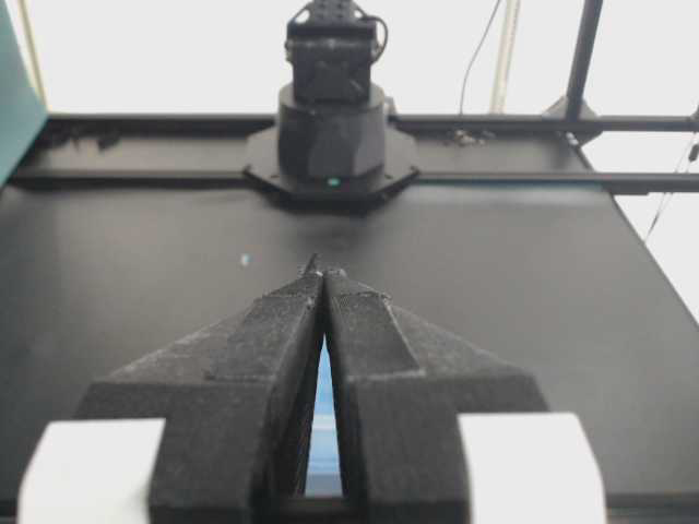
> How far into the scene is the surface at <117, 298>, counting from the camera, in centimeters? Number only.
54.1
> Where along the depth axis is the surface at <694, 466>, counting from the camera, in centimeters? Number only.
39.9
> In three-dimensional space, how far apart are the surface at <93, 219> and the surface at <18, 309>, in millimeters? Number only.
145
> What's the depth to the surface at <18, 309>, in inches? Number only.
20.9
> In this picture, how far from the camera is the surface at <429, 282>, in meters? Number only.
0.560
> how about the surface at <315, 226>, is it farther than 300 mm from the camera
yes
